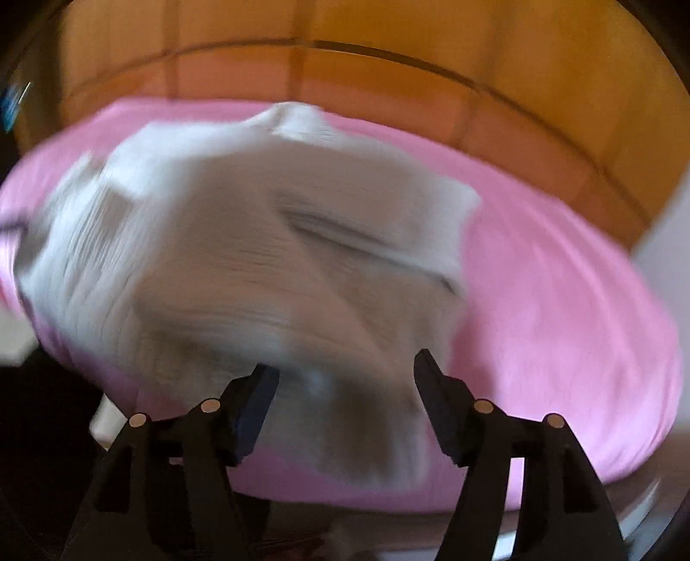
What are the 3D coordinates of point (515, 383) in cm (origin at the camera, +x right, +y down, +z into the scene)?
(14.4, 8.2, 17.4)

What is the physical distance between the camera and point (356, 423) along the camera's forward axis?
5.32 inches

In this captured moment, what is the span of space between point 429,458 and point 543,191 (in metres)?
0.673

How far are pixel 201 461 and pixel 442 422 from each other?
0.254ft

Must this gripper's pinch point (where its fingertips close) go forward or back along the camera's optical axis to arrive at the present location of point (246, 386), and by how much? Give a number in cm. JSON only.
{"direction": "back", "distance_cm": 4.2}

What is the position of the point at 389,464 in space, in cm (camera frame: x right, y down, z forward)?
(2.7, 10.4, 12.6)

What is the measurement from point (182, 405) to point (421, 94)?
0.612 meters

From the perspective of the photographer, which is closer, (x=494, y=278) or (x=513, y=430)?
(x=513, y=430)

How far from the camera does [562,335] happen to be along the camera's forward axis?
0.210 metres

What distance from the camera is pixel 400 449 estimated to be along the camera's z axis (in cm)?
13.0

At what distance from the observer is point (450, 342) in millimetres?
181

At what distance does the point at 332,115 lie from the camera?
19.70 inches

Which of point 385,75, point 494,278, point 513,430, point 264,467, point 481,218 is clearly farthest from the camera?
point 385,75

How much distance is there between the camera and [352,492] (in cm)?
11.8

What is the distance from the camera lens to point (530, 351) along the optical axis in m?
0.194

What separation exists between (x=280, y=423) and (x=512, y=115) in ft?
2.133

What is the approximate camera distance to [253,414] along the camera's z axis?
0.081 meters

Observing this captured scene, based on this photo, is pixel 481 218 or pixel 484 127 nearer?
pixel 481 218

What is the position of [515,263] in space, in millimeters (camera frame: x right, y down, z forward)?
(202, -25, 259)

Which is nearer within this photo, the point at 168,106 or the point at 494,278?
the point at 494,278

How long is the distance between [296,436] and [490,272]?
0.230m

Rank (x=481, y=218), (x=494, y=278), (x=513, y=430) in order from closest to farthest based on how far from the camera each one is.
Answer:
(x=513, y=430)
(x=494, y=278)
(x=481, y=218)

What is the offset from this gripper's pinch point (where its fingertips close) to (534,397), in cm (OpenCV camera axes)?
(16.4, 6.0, 3.8)

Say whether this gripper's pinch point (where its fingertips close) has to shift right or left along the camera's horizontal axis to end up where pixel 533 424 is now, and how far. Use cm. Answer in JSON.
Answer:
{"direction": "right", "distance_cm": 6.4}

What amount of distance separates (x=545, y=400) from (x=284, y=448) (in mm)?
216

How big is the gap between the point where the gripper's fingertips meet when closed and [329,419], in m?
0.041

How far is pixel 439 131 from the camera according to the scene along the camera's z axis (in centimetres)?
47.9
